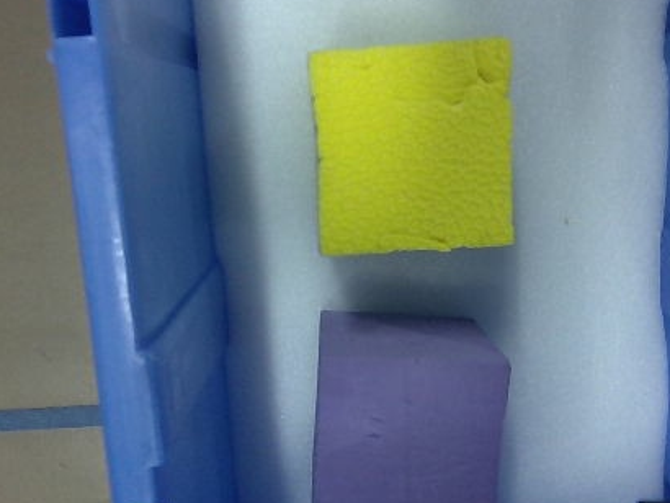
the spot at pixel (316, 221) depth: 280 millimeters.
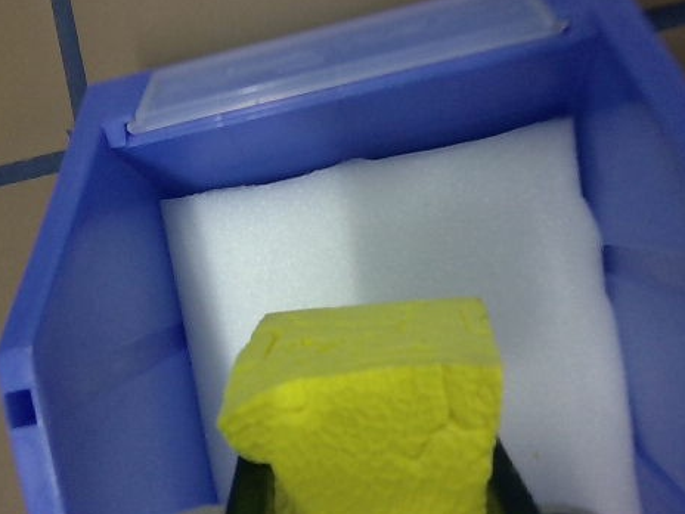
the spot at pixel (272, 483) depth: 139 millimeters.
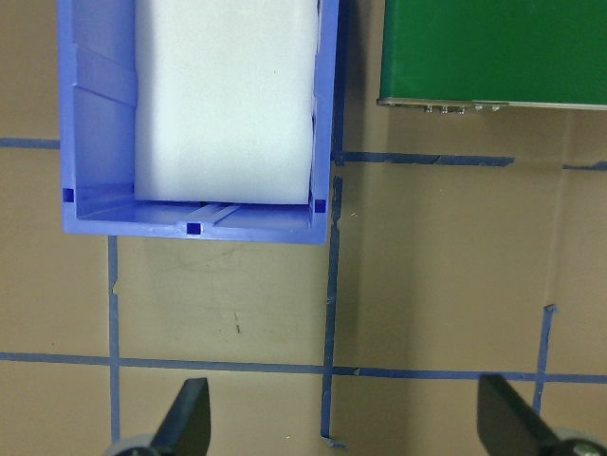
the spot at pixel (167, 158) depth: 424 millimeters.
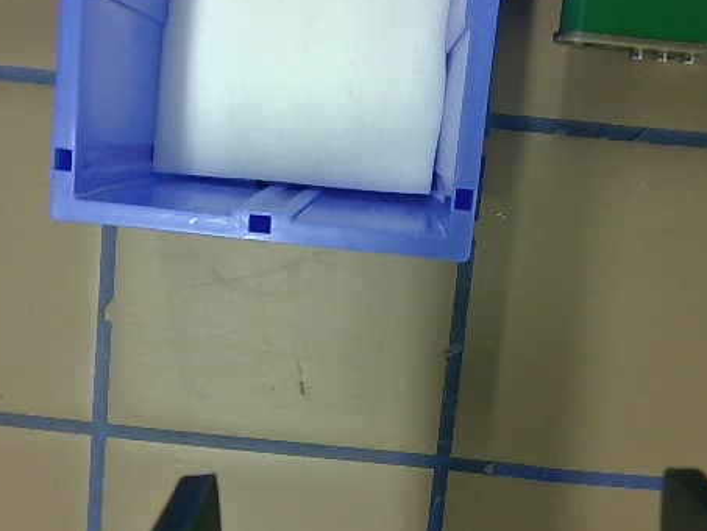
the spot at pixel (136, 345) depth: 503 millimeters.
